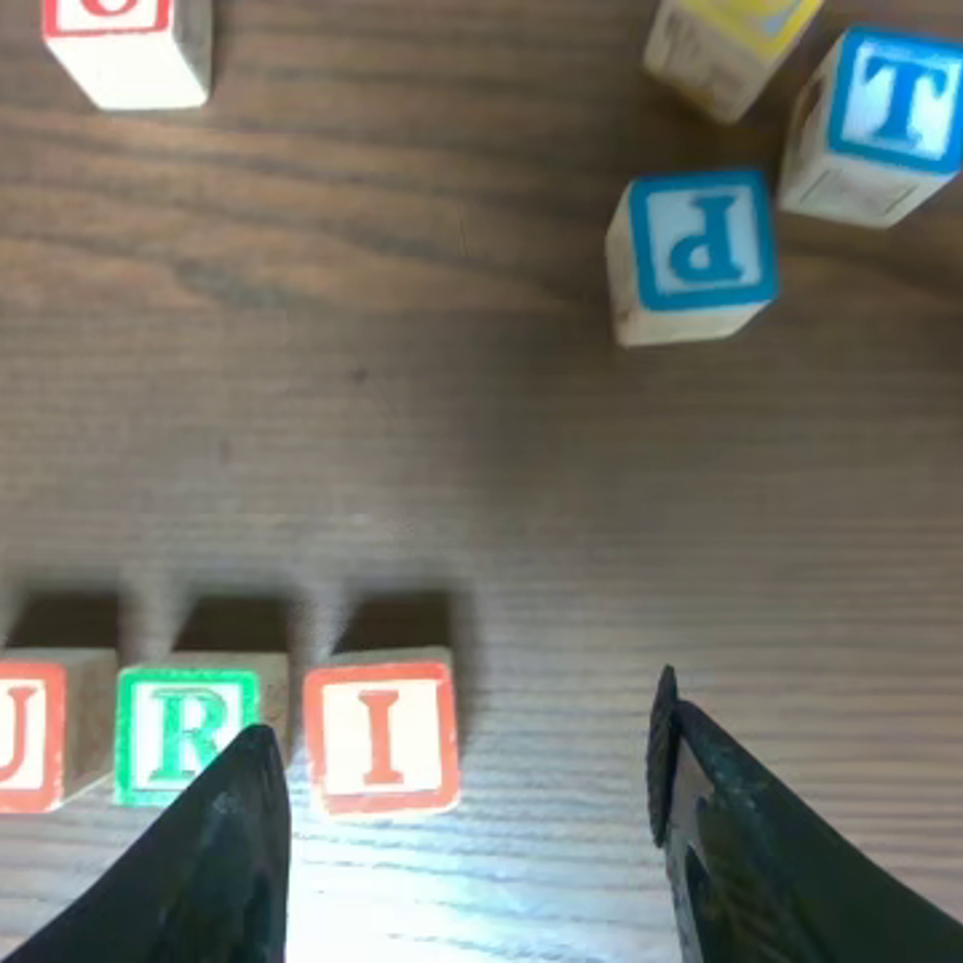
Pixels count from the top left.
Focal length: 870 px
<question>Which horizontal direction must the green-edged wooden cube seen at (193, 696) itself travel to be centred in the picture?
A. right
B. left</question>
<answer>A</answer>
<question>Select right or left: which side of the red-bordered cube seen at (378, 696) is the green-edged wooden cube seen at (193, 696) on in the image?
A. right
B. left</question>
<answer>B</answer>
